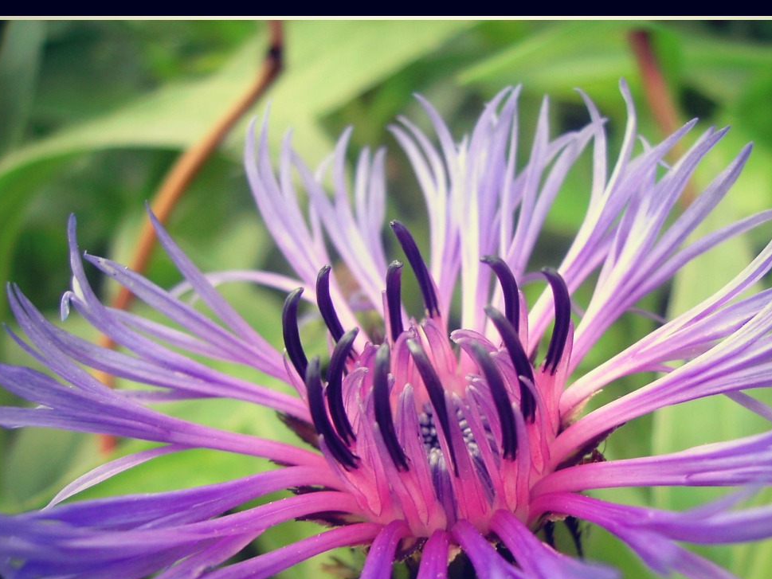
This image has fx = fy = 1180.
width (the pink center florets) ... 0.7 inches
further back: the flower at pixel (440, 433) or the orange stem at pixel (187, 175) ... the orange stem
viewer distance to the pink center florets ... 2.8 inches
